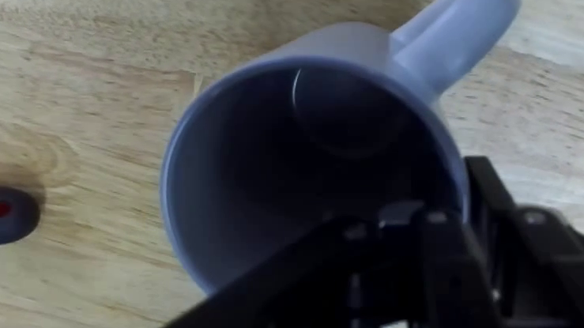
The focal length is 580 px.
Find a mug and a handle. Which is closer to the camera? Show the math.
Mug: at (314, 141), depth ≈ 28.1 cm
Handle: at (444, 41), depth ≈ 17.1 cm
Comparison: 17.1 < 28.1
Answer: handle
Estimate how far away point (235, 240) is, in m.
0.186
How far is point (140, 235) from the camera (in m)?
0.310
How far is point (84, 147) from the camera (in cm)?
29.7
